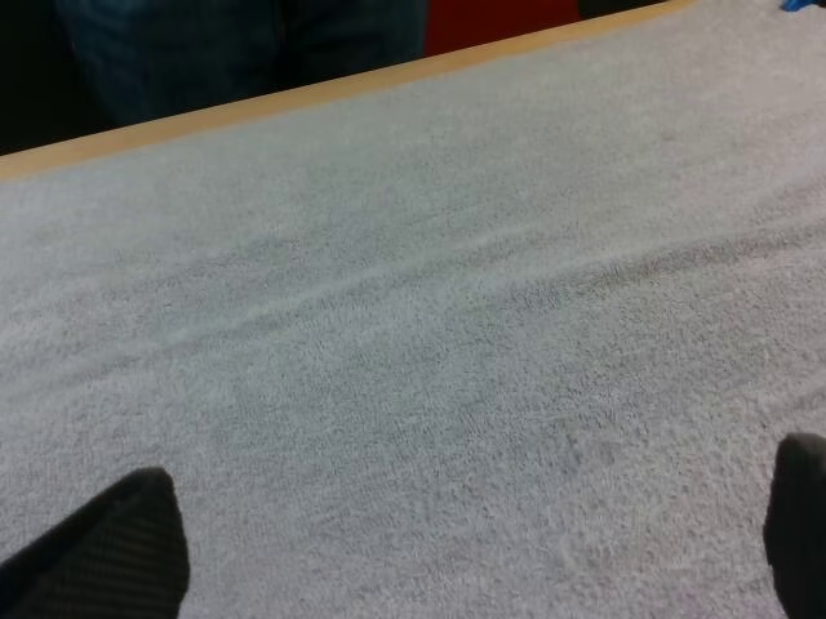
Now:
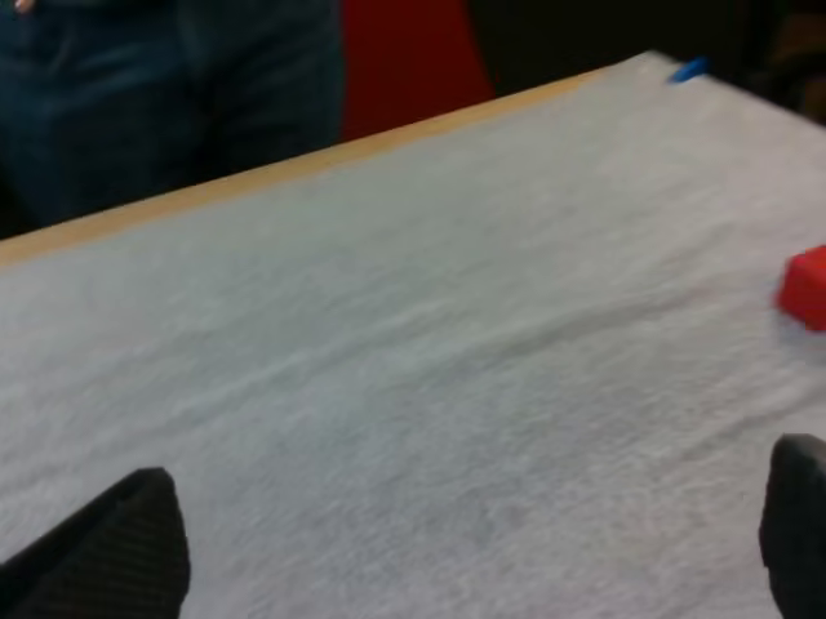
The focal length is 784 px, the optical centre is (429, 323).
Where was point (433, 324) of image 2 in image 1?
[520, 246]
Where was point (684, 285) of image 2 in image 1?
[800, 223]
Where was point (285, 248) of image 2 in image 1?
[366, 159]
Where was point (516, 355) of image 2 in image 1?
[611, 284]
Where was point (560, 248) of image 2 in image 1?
[662, 176]
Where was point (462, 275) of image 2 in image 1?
[554, 198]
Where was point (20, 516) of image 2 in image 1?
[86, 408]
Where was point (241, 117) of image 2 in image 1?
[324, 24]
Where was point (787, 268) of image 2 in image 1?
out of view
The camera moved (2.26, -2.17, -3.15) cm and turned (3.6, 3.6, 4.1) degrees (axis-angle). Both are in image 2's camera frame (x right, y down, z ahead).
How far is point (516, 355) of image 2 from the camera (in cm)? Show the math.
Match in image 1: (611, 284)
Lens distortion: small
Corrected for the turn = (611, 284) rotated by (-3.6, -3.6, -4.1) degrees = (558, 322)
Disparity in x = 558 - 516 = 42 px
Pixels from centre = 558 - 429 = 129 px
Depth = (focal length * move right - pixels from centre * move ahead) / disparity = (784 * 2.26 - 129 * (-3.15)) / 42 = (1771.84 - (-406.35)) / 42 = 2178.19 / 42 = 51.9 cm
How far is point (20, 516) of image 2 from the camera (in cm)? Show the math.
Match in image 1: (86, 408)
Lens distortion: small
Corrected for the turn = (86, 408) rotated by (-3.6, -3.6, -4.1) degrees = (31, 489)
Disparity in y = 489 - 516 = -27 px
Pixels from centre = 489 - 323 = 166 px
Depth = (focal length * move down - pixels from centre * move ahead) / disparity = (784 * (-2.17) - 166 * (-3.15)) / (-27) = (-1701.28 - (-522.9)) / (-27) = -1178.38 / (-27) = 43.6 cm
